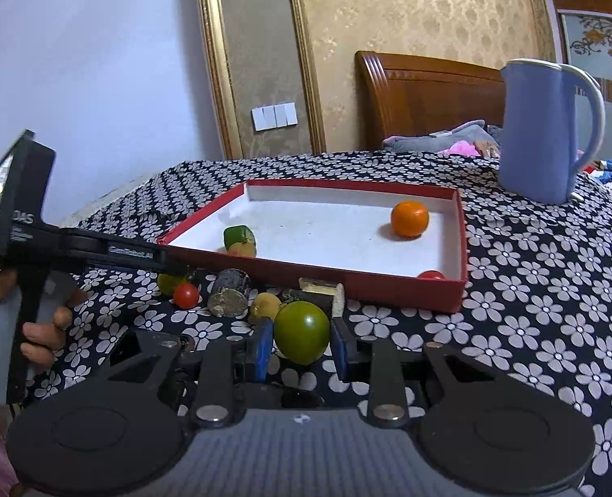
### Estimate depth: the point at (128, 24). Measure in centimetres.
~75.5 cm

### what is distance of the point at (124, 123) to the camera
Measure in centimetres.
~91.0 cm

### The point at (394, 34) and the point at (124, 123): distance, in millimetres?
~1264 mm

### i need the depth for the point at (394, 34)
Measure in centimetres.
~114.1 cm

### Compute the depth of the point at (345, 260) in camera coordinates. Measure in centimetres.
~29.5 cm

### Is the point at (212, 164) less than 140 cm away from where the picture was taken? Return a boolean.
True

